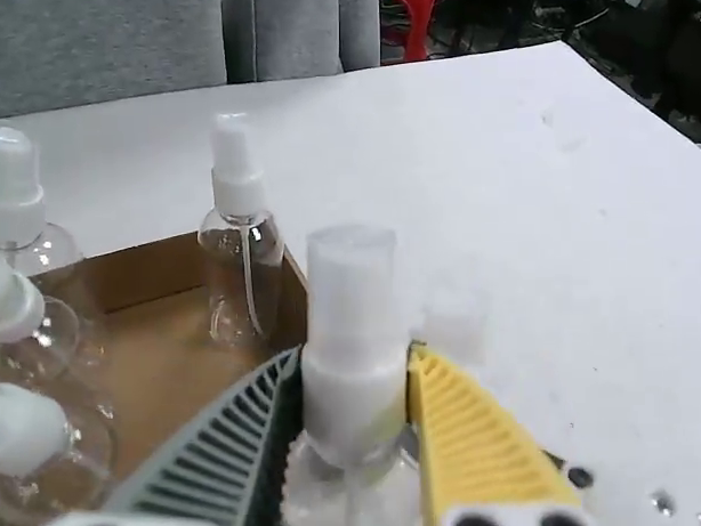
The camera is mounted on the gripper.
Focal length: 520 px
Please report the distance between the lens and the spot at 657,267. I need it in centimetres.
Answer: 41.4 centimetres.
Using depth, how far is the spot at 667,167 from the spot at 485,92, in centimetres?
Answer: 18.4 centimetres.
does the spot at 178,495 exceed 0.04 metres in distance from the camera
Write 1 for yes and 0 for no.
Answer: 1
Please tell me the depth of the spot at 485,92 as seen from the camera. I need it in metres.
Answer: 0.502 metres.
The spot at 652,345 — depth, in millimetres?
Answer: 369 millimetres.
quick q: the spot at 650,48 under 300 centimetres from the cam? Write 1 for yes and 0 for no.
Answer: 1
